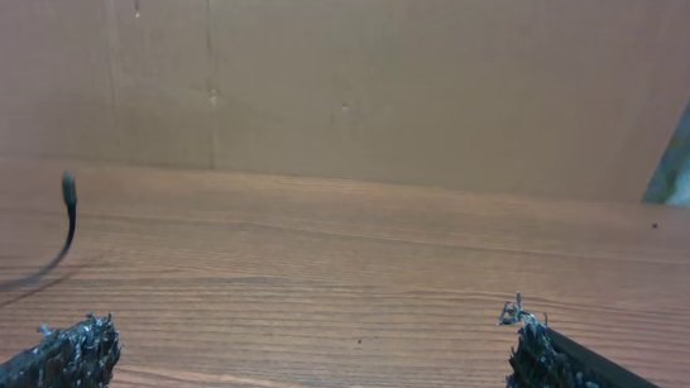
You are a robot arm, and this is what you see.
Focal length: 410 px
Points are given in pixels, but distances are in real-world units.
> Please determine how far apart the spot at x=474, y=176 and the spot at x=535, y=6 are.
0.24m
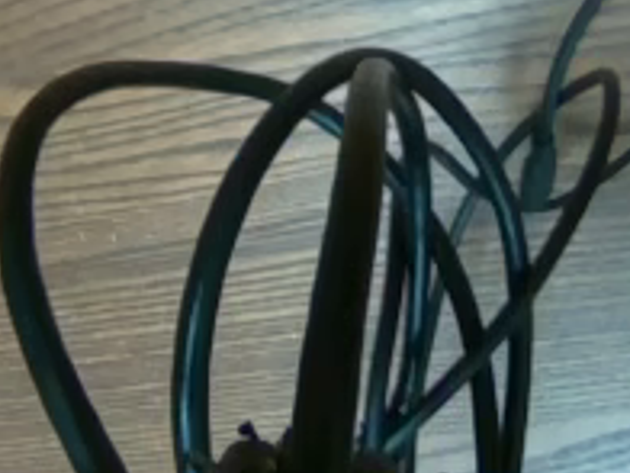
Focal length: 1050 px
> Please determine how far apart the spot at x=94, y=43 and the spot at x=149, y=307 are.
0.10m
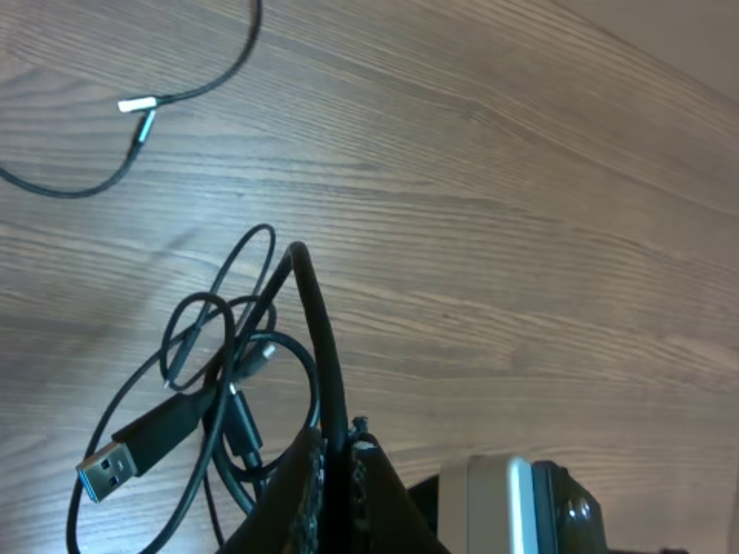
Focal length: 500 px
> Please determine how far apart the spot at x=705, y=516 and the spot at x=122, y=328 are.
0.92m
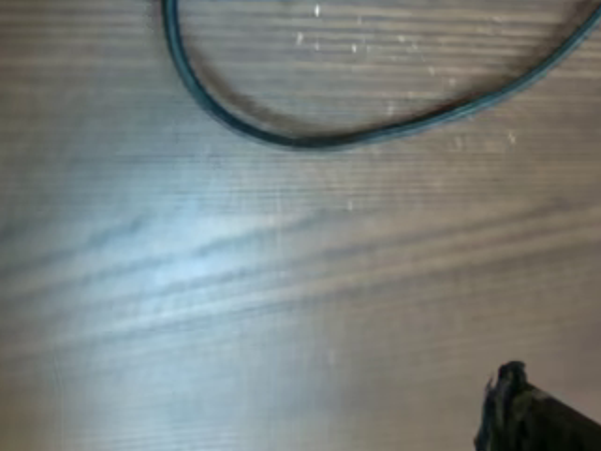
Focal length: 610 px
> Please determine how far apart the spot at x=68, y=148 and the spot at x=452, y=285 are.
0.18m
